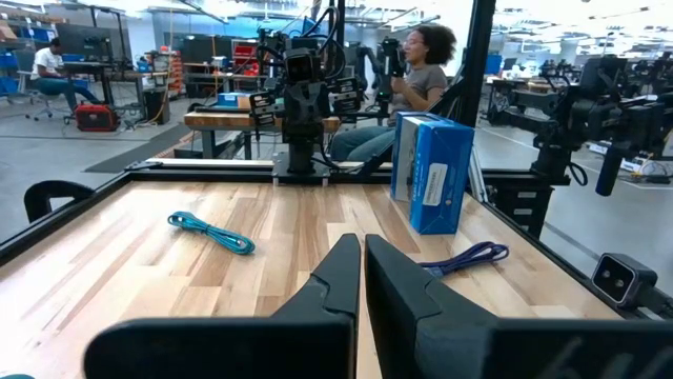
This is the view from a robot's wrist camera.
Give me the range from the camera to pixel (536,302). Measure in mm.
It's about 393 mm away.
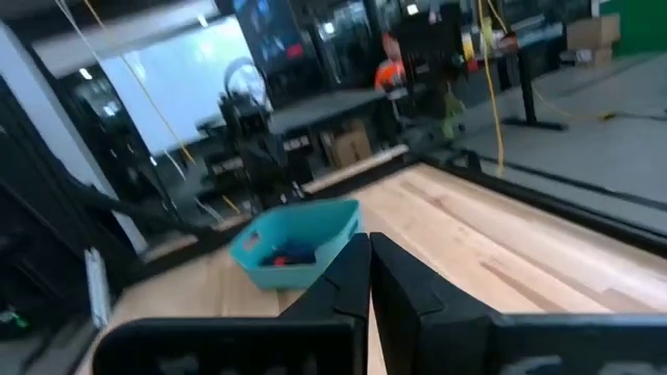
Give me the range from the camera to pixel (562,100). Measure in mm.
It's about 3478 mm away.
